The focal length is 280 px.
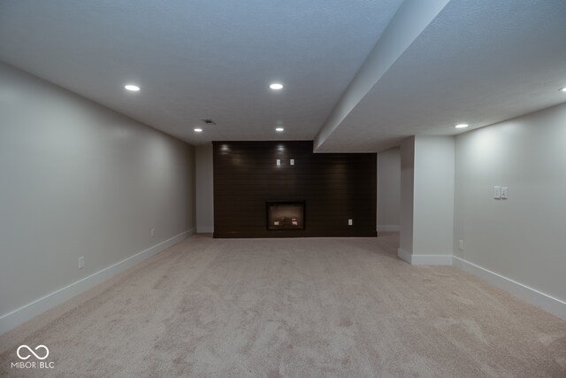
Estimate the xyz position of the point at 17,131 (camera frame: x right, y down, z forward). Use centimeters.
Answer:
(-238, -51, 248)

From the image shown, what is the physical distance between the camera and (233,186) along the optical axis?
657 cm

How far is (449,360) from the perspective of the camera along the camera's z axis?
1.94 m

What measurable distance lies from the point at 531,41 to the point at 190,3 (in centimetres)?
187

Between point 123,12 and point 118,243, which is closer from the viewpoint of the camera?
point 123,12

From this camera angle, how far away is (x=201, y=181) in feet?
24.3

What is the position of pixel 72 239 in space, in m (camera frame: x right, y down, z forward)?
(-2.36, 0.57, 3.11)

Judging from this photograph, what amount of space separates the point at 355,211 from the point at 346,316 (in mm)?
4190

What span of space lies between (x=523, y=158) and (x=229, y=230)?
5423 mm

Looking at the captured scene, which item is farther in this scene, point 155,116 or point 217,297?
point 155,116

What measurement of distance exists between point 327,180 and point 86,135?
4.73 metres

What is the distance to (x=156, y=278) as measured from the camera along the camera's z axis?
146 inches

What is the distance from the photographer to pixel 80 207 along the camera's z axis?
10.6 ft

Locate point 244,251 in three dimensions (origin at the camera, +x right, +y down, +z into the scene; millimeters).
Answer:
(-726, 1185, 5238)

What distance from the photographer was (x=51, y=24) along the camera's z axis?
179cm

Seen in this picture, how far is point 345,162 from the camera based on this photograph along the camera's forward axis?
6.60 meters

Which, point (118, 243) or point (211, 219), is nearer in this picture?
point (118, 243)

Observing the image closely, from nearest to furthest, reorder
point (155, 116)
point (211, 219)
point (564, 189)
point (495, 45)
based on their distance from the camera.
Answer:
1. point (495, 45)
2. point (564, 189)
3. point (155, 116)
4. point (211, 219)

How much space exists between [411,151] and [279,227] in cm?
344

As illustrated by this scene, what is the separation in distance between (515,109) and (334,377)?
3.02 m

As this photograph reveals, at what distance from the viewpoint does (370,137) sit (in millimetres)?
4414

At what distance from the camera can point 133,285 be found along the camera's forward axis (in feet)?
11.3

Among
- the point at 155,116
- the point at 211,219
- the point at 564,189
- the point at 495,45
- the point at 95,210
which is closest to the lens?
the point at 495,45
